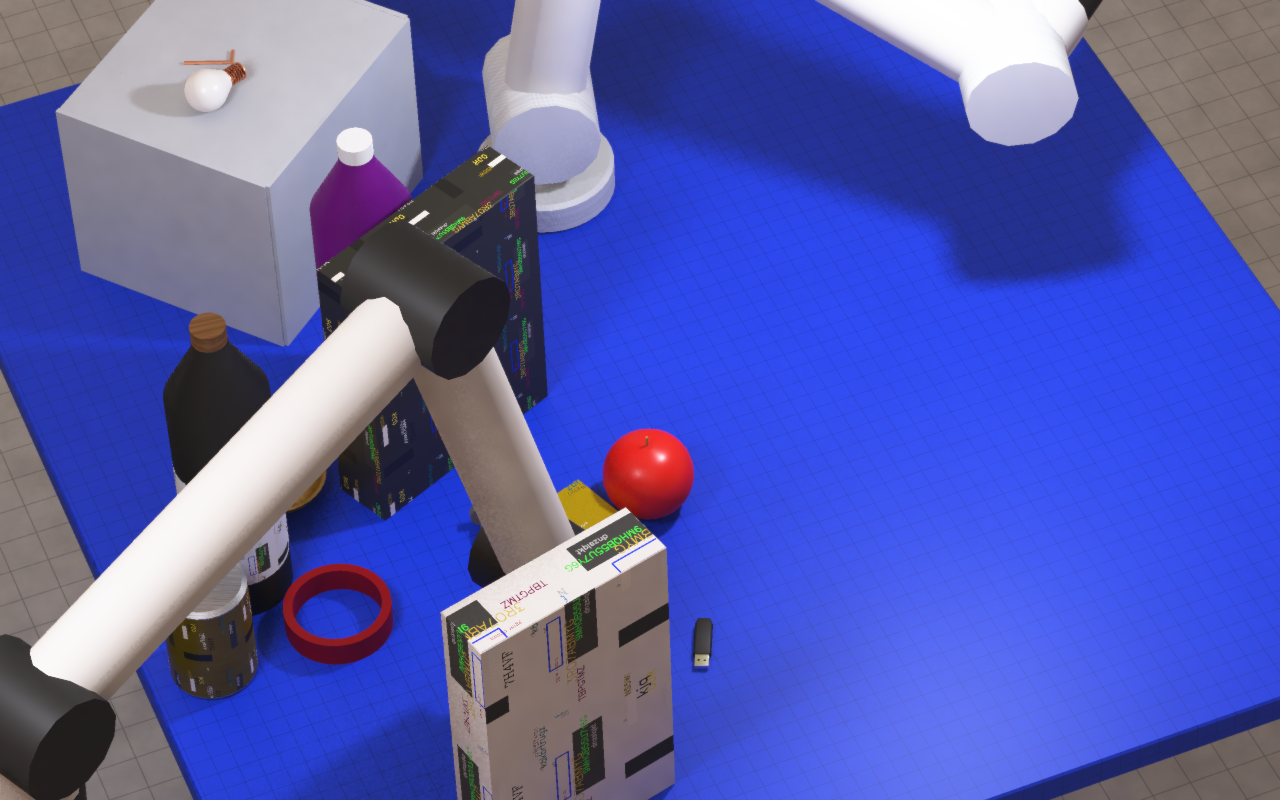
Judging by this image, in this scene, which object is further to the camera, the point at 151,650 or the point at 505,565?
the point at 505,565

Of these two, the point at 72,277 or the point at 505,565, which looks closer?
the point at 505,565

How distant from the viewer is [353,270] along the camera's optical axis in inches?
137.41

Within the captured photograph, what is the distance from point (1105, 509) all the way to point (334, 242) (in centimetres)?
70.2

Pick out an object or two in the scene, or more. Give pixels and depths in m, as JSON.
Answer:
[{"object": "bulb", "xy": [212, 86], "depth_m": 4.136}]

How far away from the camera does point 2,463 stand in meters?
5.301

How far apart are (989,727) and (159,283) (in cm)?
88.7

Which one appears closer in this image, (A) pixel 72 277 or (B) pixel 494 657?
(B) pixel 494 657

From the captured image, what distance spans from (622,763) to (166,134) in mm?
738

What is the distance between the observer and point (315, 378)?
3449 millimetres

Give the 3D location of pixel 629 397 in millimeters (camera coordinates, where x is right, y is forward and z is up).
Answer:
(-9, 4184, 2)

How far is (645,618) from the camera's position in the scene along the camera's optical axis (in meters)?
3.712

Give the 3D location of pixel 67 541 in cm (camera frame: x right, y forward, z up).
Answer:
(-63.1, 521.8, -15.6)

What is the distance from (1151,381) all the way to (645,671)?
2.158 ft

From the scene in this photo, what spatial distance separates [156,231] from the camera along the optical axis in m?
4.215

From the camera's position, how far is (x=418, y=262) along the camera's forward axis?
3474mm

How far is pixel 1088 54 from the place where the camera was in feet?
14.673

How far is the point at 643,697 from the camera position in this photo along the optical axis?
12.393 ft
